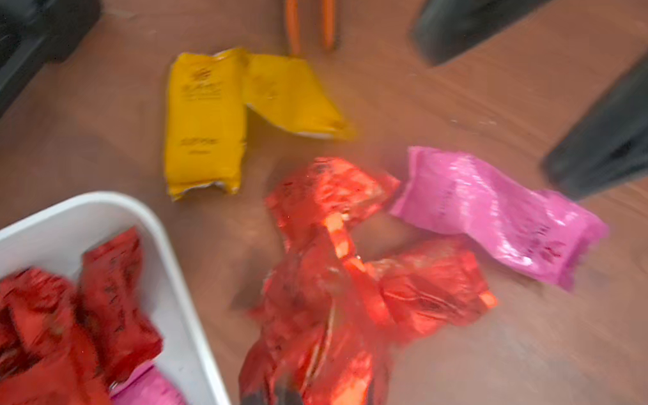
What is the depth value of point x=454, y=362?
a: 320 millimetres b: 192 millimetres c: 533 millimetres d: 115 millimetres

a

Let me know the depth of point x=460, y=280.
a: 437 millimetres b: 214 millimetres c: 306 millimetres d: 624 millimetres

c

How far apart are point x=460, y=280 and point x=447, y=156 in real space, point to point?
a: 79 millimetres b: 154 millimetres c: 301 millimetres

a

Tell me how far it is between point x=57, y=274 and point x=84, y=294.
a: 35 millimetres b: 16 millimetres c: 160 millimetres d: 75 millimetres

a

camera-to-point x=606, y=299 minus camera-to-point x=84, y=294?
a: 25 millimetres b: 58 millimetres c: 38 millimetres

b

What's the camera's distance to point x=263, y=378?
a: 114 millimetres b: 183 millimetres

a

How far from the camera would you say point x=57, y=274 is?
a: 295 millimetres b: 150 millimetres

a

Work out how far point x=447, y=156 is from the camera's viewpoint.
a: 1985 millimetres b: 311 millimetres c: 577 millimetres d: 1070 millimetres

b

